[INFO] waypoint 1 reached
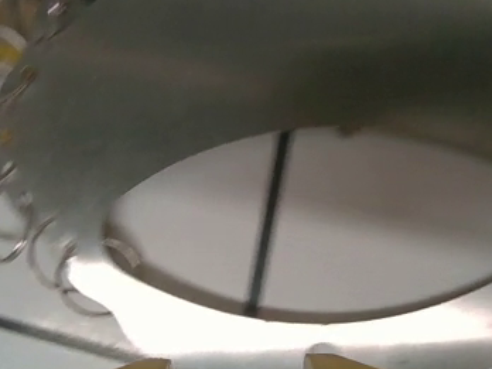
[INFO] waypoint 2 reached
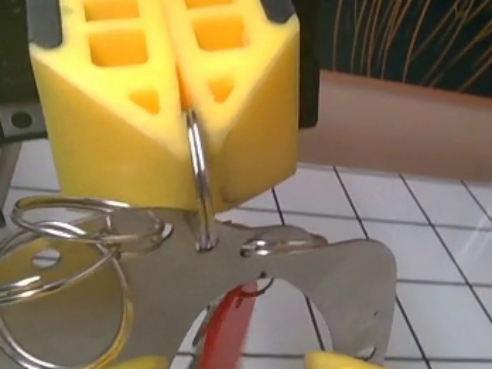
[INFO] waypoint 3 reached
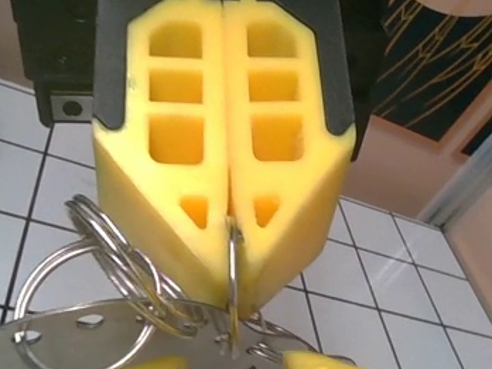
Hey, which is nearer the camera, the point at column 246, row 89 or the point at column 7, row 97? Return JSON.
{"answer": "point at column 246, row 89"}
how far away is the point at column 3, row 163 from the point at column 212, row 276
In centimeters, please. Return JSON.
{"answer_cm": 50.4}
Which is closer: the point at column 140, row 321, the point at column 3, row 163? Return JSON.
{"answer": "point at column 140, row 321"}
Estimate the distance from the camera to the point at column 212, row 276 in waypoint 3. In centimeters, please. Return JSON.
{"answer_cm": 9.3}
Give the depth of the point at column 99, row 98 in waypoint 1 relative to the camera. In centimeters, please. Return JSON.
{"answer_cm": 14.8}
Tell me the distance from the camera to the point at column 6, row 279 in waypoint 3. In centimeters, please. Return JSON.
{"answer_cm": 44.6}
